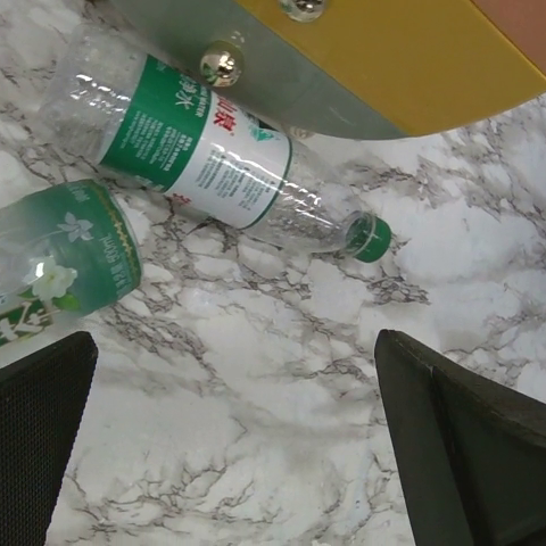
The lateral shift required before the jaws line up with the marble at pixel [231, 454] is 0.010 m left.
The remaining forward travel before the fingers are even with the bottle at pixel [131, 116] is 0.130 m.
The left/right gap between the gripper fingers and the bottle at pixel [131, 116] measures 0.052 m left.
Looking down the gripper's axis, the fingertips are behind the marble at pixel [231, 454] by 0.039 m.
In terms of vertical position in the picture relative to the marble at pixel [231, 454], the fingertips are further up.
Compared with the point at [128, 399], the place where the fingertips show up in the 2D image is higher.
